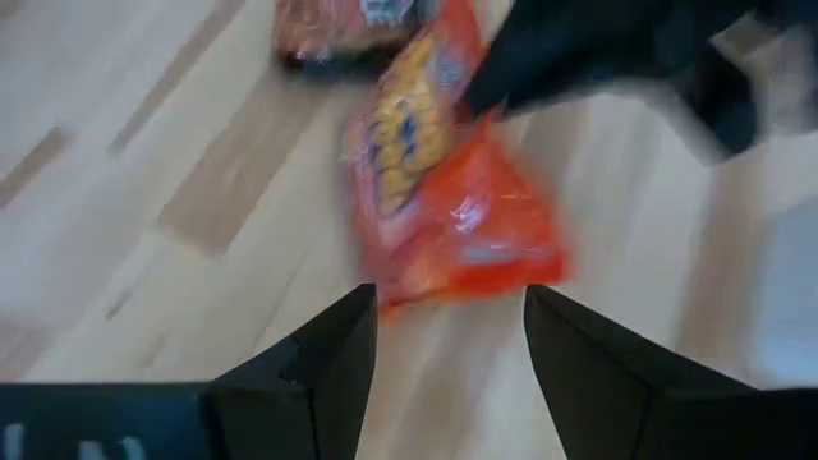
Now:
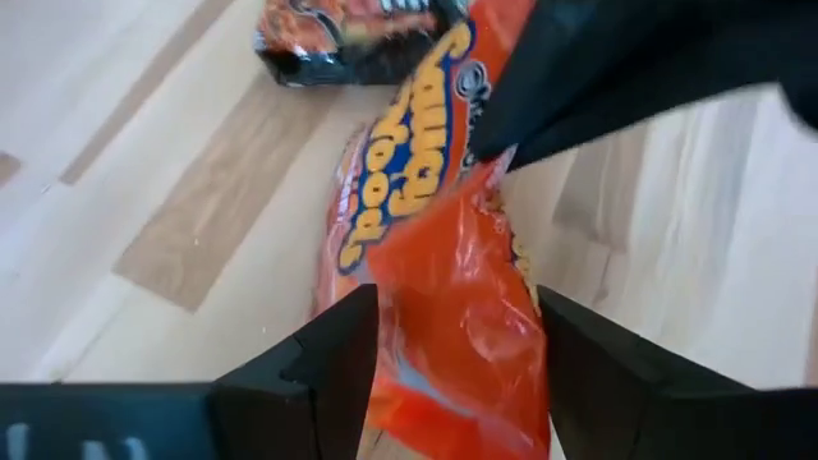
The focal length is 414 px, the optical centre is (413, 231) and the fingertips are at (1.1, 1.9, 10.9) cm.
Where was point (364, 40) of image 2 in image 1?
[353, 49]
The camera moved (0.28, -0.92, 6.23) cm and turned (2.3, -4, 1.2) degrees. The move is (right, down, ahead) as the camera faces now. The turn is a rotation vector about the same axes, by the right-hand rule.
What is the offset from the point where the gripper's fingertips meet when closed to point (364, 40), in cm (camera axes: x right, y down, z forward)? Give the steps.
In image 1: (353, 49)
Lens distortion: small
With the camera's turn undone = (353, 49) rotated by (-2.3, 4, -1.2) degrees = (379, 71)
Shift in y = 71 - 40 = 31 px
Pixels from centre = 71 - 231 = -160 px
Depth = (focal length * move down - pixels from centre * move ahead) / shift = (414 * (-0.92) - (-160) * 6.23) / 31 = (-380.88 - (-996.8)) / 31 = 615.92 / 31 = 19.9 cm
Right of the camera = (x - centre x) * depth / focal length = (364 - 413) * 19.9 / 414 = -2.4 cm
Down from the camera = (y - centre y) * depth / focal length = (40 - 231) * 19.9 / 414 = -9.2 cm
From the fingertips = (right, down, depth) - fingertips = (-2.4, -9.2, 19.9) - (1.1, 1.9, 10.9) = (-3.5, -11.1, 9.0) cm
Is that point where the fingertips would close? no
